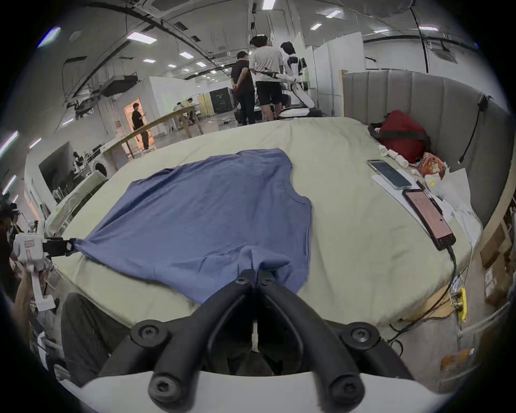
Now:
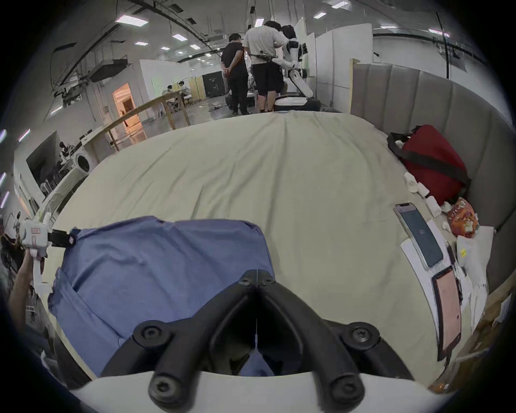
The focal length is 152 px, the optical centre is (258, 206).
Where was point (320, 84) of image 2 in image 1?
[321, 95]
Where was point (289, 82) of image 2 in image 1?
[292, 95]
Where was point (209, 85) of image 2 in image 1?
[217, 101]
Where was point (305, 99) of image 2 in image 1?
[307, 110]
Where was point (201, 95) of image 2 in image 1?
[210, 111]
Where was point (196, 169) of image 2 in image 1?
[231, 152]
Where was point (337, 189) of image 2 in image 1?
[326, 154]
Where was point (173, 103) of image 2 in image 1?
[186, 116]
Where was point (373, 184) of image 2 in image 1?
[352, 152]
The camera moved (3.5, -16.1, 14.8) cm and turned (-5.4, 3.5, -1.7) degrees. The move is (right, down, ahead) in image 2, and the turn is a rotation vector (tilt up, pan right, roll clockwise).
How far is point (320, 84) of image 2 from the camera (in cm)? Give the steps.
Match in image 1: (321, 95)
Lens distortion: too large to triangulate
Depth: about 244.8 cm
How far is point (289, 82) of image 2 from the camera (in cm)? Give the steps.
Match in image 1: (292, 95)
Lens distortion: too large to triangulate
Depth: about 232.9 cm
